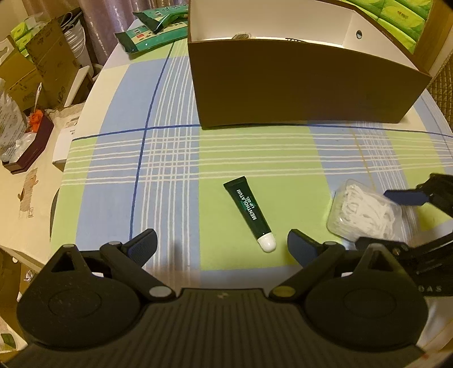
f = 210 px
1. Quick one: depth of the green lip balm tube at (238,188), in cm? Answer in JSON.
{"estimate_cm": 21.7}
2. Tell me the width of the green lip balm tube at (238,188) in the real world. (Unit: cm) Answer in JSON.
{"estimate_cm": 1.8}
